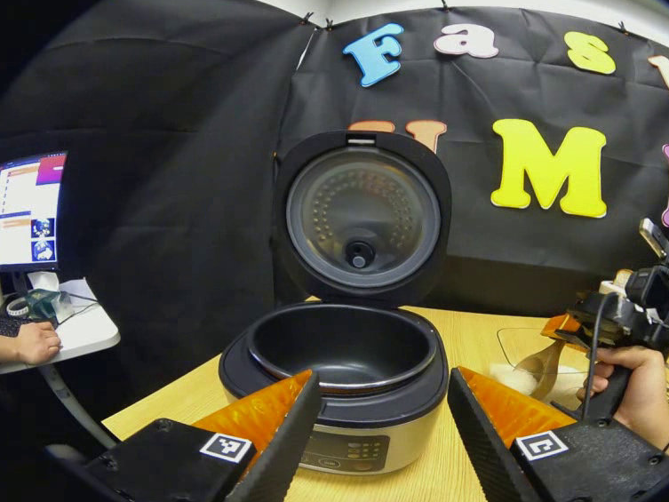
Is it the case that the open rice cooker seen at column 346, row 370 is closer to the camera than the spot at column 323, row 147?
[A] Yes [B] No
[B]
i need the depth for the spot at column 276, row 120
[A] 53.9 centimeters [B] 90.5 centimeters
[B]
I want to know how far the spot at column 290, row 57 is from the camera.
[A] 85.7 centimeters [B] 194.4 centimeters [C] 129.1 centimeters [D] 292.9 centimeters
[A]
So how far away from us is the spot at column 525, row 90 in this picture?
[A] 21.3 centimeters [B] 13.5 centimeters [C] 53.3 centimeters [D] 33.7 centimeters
[C]
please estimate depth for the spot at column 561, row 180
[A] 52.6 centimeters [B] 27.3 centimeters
[A]
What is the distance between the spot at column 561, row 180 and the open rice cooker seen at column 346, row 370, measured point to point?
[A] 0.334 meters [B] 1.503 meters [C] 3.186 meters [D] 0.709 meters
[D]
